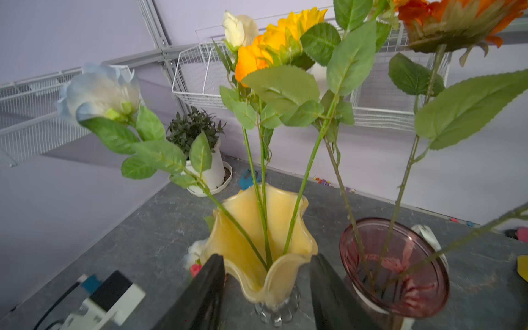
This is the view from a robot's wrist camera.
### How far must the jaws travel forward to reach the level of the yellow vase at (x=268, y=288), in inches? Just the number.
2.1

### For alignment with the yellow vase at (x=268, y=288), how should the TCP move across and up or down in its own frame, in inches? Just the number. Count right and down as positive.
0.1, 4.2

